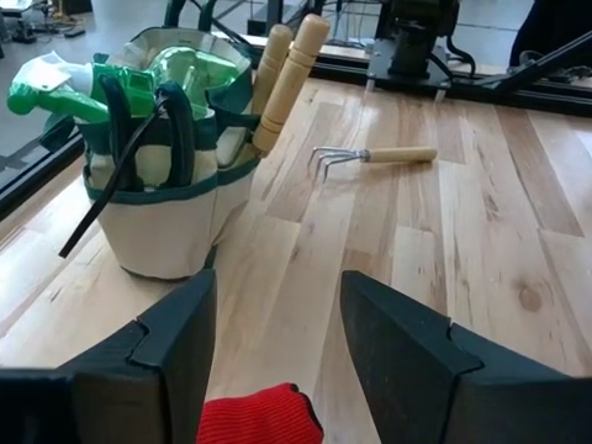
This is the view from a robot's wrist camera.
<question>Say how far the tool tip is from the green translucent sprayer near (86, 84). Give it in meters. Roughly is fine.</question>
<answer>0.21 m</answer>
